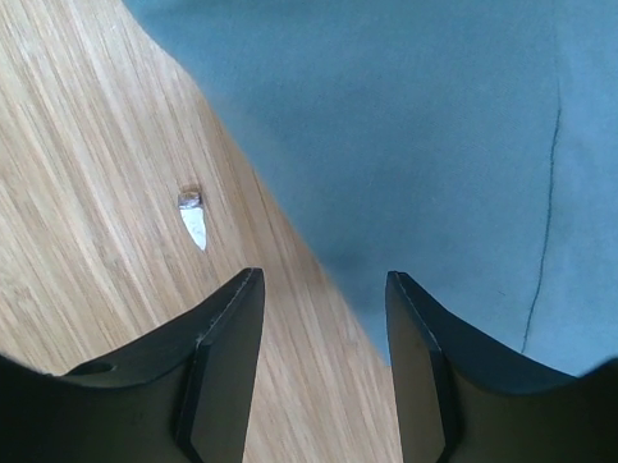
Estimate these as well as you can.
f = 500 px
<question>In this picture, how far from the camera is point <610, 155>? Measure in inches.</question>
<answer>6.5</answer>
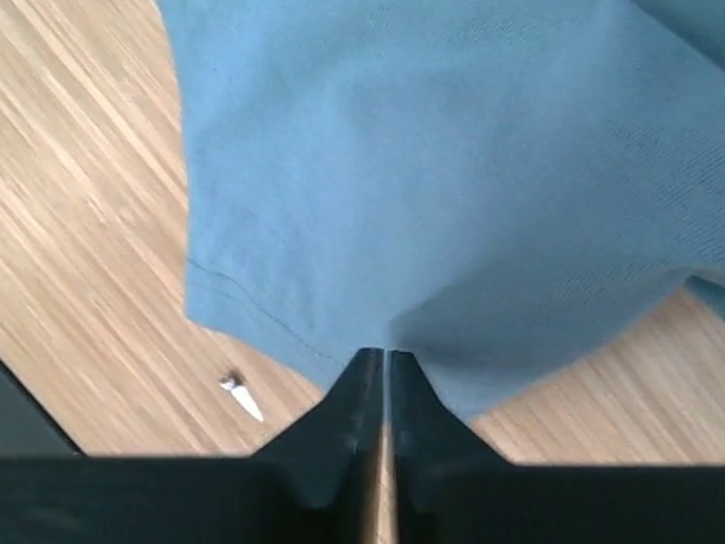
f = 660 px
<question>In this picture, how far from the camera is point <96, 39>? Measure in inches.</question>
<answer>7.7</answer>
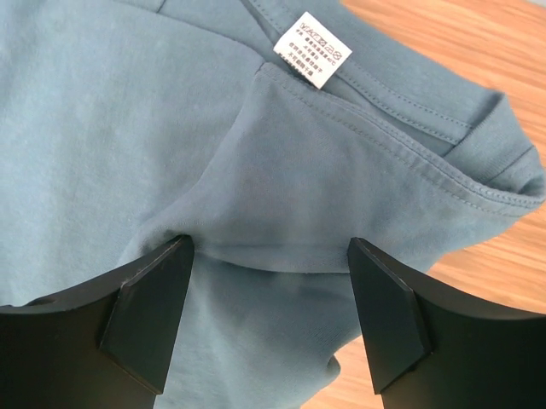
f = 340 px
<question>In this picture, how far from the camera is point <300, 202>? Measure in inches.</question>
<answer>5.7</answer>
